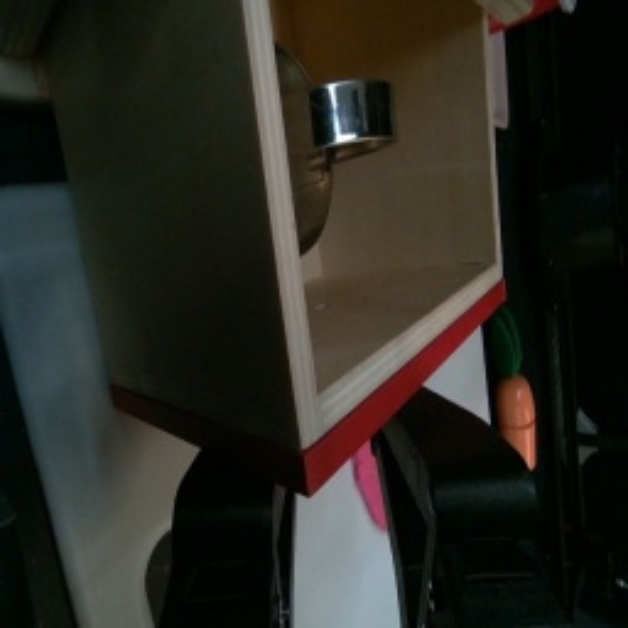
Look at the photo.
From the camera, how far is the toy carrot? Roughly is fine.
35 cm

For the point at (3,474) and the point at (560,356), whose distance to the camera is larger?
the point at (560,356)

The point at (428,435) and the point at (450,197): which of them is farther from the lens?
the point at (450,197)

